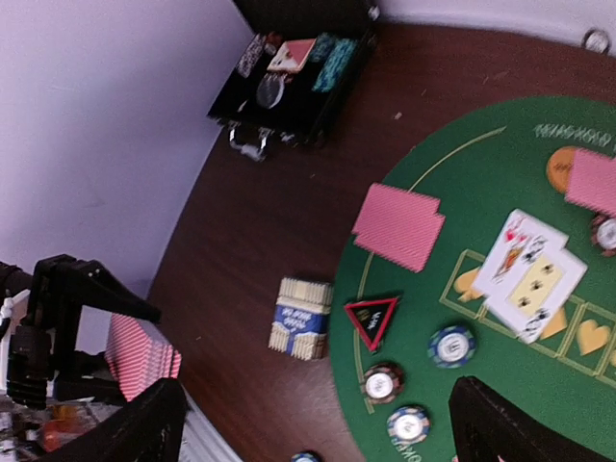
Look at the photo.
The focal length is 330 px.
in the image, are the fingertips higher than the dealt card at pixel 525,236 No.
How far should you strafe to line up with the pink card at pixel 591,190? Right by 26.5 centimetres.
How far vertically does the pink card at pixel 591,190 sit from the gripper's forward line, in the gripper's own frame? Up by 2.8 centimetres.
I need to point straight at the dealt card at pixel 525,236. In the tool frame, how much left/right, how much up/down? Right by 20.4 centimetres / down by 2.9 centimetres.
